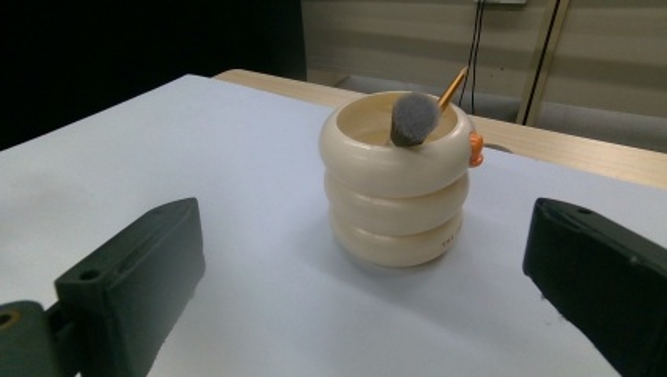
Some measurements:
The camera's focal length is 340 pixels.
Which way should the thin wooden stick seen at <453, 87> slide to reach the nearer side edge of the photo, right or left?
1) left
2) right
2
If the thin wooden stick seen at <453, 87> had to be moved to sit on the centre marker, should it go right or left?
1) left
2) right
1
